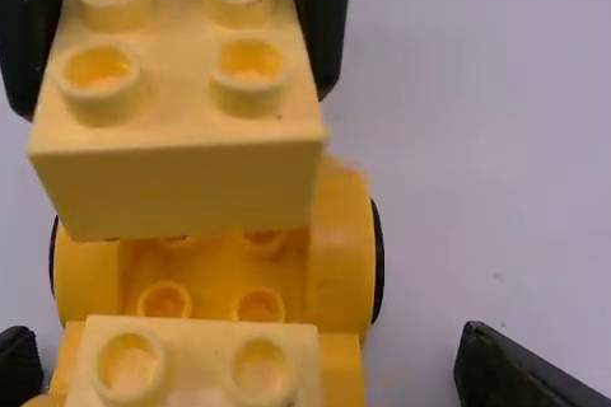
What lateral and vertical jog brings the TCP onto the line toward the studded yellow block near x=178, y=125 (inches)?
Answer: left by 0.3, then up by 2.1
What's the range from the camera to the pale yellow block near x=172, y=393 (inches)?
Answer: 2.4
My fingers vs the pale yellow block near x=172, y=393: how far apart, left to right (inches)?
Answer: left by 0.4
